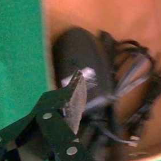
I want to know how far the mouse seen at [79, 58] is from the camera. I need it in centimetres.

28.6

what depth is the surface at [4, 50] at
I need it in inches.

11.9

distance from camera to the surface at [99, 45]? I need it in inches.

11.9

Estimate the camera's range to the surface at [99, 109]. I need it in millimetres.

283

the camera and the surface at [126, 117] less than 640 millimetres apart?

Yes

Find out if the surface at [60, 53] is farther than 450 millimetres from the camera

No

